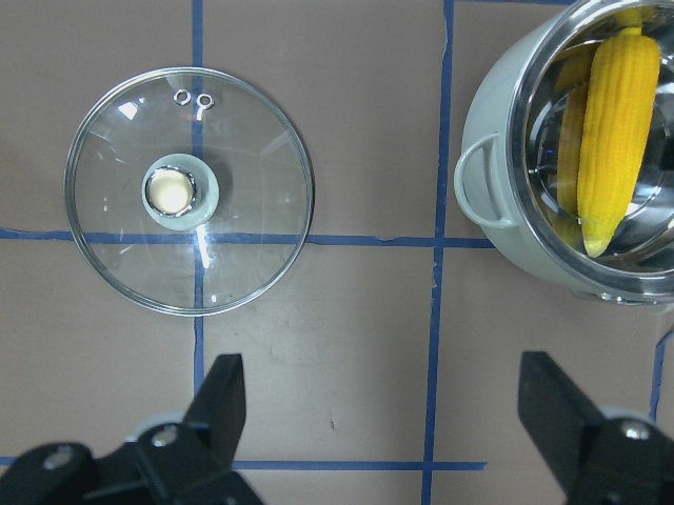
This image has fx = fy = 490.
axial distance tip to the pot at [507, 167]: 22 cm
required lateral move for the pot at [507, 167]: right
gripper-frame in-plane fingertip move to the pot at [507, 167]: 10 cm right and 6 cm up
